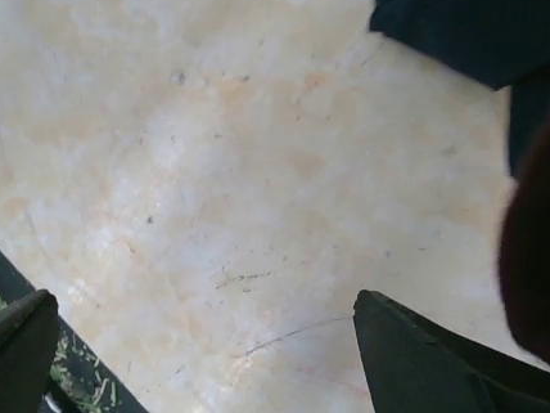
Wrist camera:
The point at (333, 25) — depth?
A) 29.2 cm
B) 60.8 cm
A
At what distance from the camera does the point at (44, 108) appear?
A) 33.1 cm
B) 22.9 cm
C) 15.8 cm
A
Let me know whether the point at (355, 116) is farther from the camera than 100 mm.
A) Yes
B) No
A
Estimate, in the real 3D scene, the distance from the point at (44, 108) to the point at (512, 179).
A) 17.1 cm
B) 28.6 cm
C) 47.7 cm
B
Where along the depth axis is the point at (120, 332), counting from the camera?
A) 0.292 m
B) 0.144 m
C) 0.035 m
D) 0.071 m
A
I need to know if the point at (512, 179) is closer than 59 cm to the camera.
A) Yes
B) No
A
